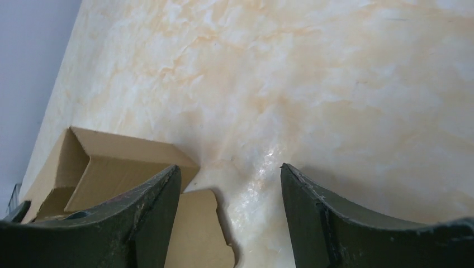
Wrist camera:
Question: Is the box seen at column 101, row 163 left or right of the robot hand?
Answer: left

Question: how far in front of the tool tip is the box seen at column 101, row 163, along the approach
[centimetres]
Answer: about 0.5 cm

